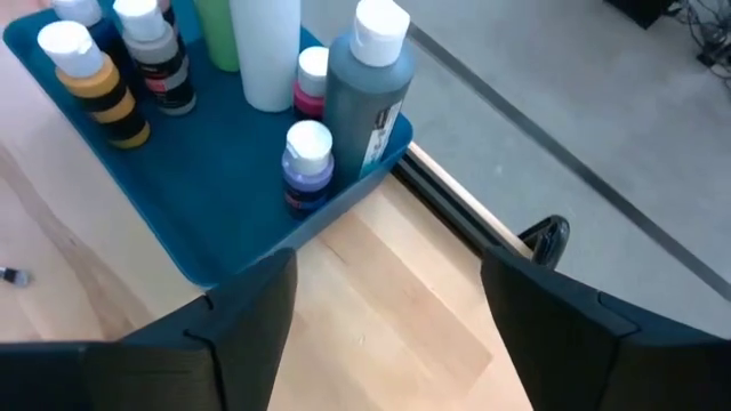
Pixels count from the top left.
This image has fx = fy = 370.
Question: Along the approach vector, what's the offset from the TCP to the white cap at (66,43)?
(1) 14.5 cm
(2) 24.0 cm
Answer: 1

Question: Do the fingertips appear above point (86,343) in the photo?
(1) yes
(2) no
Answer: 1

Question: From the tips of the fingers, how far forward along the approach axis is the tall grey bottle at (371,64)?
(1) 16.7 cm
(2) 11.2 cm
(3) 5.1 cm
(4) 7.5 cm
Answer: 2

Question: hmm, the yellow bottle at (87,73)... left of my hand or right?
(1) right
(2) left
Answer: 2

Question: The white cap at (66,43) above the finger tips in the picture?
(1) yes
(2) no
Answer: 1

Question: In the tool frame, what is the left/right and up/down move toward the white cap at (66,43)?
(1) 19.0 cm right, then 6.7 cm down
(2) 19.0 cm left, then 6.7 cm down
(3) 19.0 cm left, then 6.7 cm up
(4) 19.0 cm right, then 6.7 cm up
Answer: 3

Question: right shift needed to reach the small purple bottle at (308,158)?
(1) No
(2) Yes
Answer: 1

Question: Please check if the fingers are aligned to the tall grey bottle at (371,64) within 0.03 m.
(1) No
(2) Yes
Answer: 1

